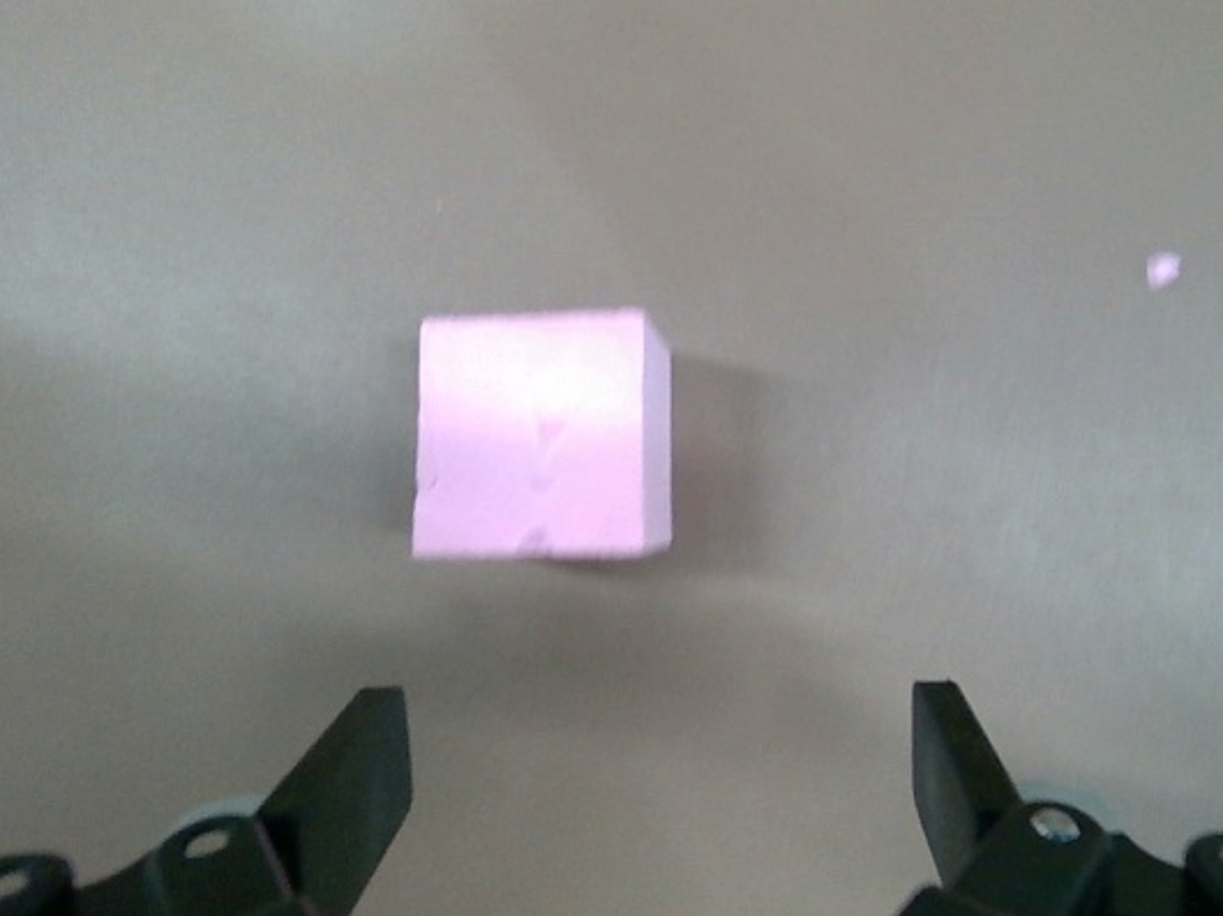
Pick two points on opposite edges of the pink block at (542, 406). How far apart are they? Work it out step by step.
Real size ≈ 6.2 cm
Endpoints: (542, 314), (542, 554)
Apparent size = 554 − 314 = 240 px
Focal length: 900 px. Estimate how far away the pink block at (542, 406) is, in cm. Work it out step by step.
Distance = focal length × real size / apparent size = 900 × 6.2 / 240 = 23.2 cm
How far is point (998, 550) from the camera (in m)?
0.27
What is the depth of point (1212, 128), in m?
0.29
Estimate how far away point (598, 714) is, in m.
0.27
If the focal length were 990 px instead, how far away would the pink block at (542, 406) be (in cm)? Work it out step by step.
Distance = focal length × real size / apparent size = 990 × 6.2 / 240 = 25.6 cm
